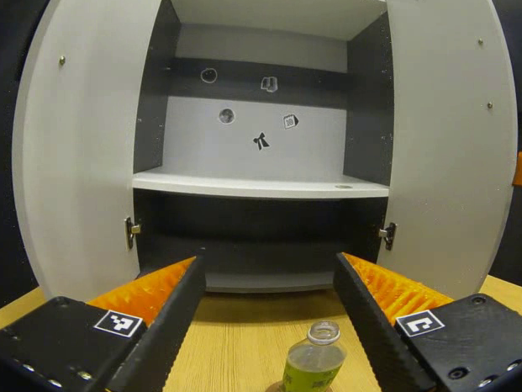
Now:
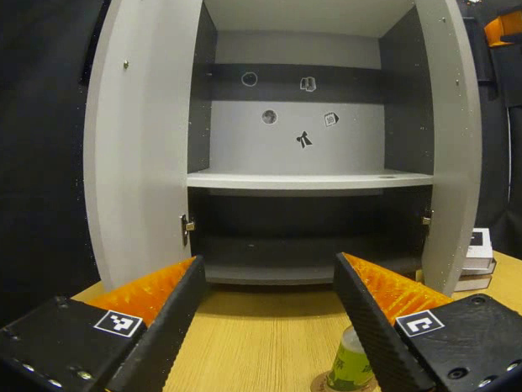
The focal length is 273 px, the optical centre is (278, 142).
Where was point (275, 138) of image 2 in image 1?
[231, 138]
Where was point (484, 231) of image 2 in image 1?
hidden
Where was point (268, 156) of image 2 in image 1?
[222, 157]
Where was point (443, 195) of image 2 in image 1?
[400, 207]
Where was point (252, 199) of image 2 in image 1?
[204, 201]
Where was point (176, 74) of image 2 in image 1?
[125, 68]
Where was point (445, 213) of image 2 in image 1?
[403, 227]
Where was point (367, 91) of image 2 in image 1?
[330, 94]
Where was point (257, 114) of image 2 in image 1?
[214, 113]
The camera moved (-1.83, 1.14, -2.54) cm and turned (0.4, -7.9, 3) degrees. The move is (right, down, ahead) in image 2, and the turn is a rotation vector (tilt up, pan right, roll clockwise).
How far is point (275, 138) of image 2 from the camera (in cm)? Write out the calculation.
In image 1: (231, 138)
Lens distortion: small
With the camera's turn undone = (231, 138) rotated by (-0.4, 7.9, -3) degrees = (269, 141)
Parallax in x = 269 - 275 = -6 px, too small to triangulate
Estimated depth ≈ 71.8 cm
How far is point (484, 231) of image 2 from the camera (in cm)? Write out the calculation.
In image 1: hidden, so can't triangulate
Estimated depth ≈ 59.9 cm
